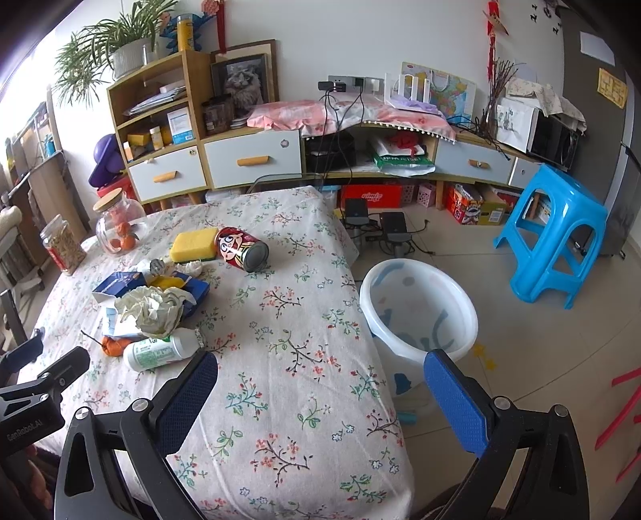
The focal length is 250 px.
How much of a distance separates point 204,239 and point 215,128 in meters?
0.695

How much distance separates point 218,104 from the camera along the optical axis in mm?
725

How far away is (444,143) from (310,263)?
875 millimetres

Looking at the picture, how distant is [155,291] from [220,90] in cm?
105.9

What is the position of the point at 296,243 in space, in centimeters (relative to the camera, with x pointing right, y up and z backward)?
(-4.3, 6.5, -41.3)

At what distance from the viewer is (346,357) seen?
267 millimetres

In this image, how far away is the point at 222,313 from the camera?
0.317 meters

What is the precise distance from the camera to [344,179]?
3.308 feet

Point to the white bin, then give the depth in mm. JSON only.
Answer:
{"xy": [417, 307], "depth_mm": 438}

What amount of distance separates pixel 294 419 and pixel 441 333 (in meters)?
0.309

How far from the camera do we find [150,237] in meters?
0.450

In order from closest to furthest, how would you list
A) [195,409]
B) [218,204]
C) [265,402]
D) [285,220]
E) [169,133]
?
[195,409]
[265,402]
[285,220]
[218,204]
[169,133]

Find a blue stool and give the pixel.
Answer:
(557, 231)

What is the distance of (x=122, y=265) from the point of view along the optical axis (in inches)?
15.38

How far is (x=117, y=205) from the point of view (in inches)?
14.70

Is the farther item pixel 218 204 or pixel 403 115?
pixel 403 115

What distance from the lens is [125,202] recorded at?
393mm

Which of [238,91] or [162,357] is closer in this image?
[162,357]

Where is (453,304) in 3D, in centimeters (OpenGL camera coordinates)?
(22.3, -3.9, -37.5)
